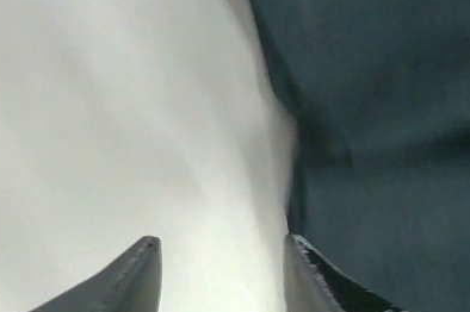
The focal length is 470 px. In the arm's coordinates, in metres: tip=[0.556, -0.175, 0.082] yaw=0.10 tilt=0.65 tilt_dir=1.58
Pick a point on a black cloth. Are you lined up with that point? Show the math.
Black cloth: pixel (427, 25)
Where the gripper would land, going straight down: (212, 204)
Error right in the picture ≈ 0.081 m
Error up in the picture ≈ 0.072 m
Picture right, in the arm's axes = (cos(yaw), sin(yaw)) = (cos(0.10), sin(0.10)) = (0.995, 0.100)
Picture up, in the arm's axes = (-sin(yaw), cos(yaw)) = (-0.100, 0.995)
Move = error right × picture right + error up × picture up = 0.081 × (0.995, 0.100) + 0.072 × (-0.100, 0.995) = (0.073, 0.080) m
Target = tip + move = (0.556, -0.175) + (0.073, 0.080) = (0.629, -0.095) m
Length of the move = √(0.073² + 0.080²) = 0.108 m
Lined up (within 0.02 m)? 0.108 ≥ 0.02, so no
